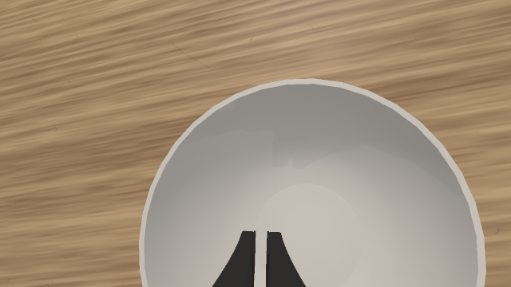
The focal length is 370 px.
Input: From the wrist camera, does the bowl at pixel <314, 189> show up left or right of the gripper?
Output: Going by the photo, right.
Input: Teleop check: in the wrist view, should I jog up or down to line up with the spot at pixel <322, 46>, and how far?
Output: 9.7 cm up in the wrist view.
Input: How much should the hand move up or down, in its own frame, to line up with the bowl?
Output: Offset is 0.4 cm up.
